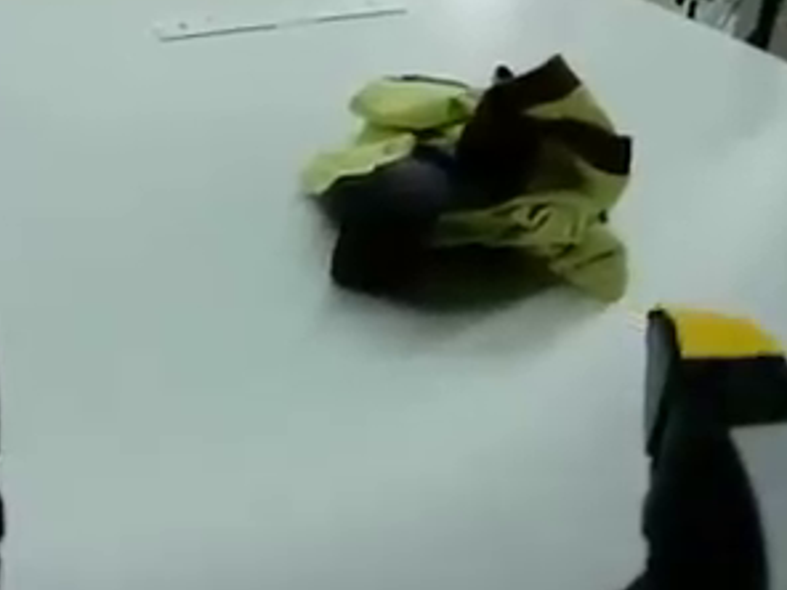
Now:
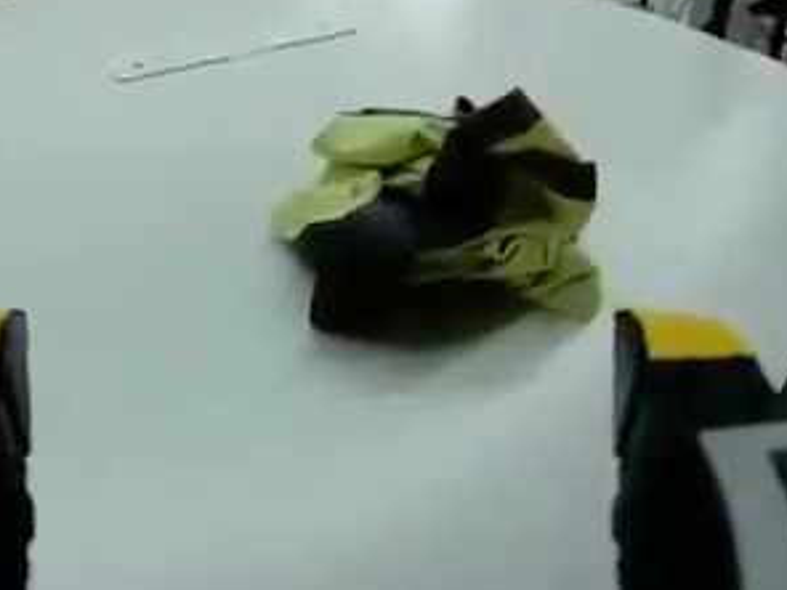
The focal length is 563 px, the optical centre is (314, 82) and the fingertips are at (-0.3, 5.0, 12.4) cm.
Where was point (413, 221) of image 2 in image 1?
[444, 181]
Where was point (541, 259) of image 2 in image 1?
[569, 231]
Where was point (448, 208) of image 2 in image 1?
[479, 169]
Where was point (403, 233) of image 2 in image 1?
[433, 192]
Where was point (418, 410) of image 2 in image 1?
[440, 374]
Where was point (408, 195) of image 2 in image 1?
[440, 154]
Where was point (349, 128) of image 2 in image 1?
[388, 92]
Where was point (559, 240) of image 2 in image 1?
[589, 215]
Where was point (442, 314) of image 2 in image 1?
[466, 279]
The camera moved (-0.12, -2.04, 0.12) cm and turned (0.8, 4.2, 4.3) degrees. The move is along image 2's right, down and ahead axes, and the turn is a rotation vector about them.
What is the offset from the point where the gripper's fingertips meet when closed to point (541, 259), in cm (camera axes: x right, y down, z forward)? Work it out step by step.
In image 1: (569, 231)
Lens distortion: too large to triangulate
Estimated depth ≈ 25.3 cm
Right of the camera ≈ 11.2 cm
Down from the camera ≈ 8.8 cm
From the fingertips = (right, down, depth) − fingertips = (11.2, 8.8, 25.3) − (-0.3, 5.0, 12.4) = (11.5, 3.8, 12.9) cm
Would closing now pinch that exact spot? no
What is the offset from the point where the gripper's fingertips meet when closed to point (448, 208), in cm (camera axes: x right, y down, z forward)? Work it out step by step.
In image 1: (479, 169)
Lens distortion: small
Without the rotation = (479, 169) rotated by (-0.8, -4.2, -4.3) degrees = (442, 164)
Disparity in y = 164 − 208 = -44 px
Pixels from centre = 164 − 82 = 82 px
Depth = (focal length × move down − pixels from centre × move ahead) ÷ disparity = (563 × (-2.04) − 82 × 0.12) ÷ (-44) = (-1148.52 − 9.84) ÷ (-44) = -1158.36 ÷ (-44) = 26.3 cm
Right of the camera ≈ 6.5 cm
Down from the camera ≈ 6.1 cm
From the fingertips = (right, down, depth) − fingertips = (6.5, 6.1, 26.3) − (-0.3, 5.0, 12.4) = (6.8, 1.1, 13.9) cm
Would closing now pinch that exact spot? no
